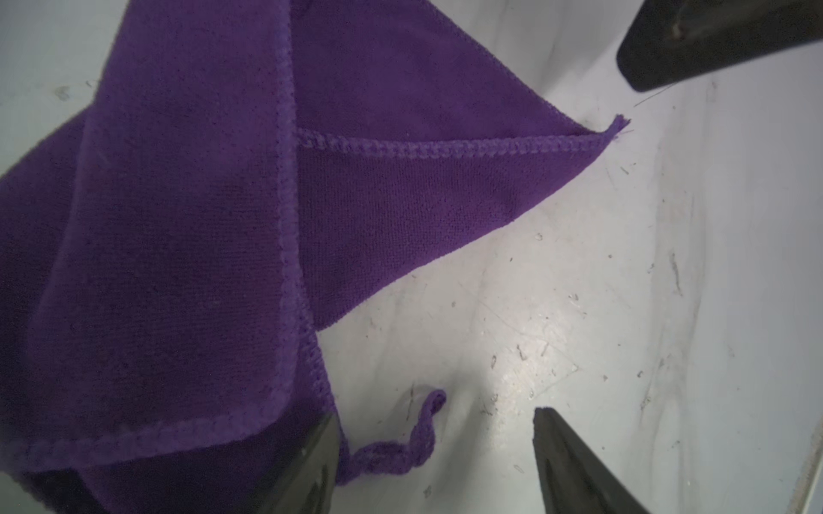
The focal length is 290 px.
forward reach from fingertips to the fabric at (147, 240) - 1.7 cm
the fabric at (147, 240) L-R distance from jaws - Left 8.3 cm
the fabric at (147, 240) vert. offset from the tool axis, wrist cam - Up 5.3 cm
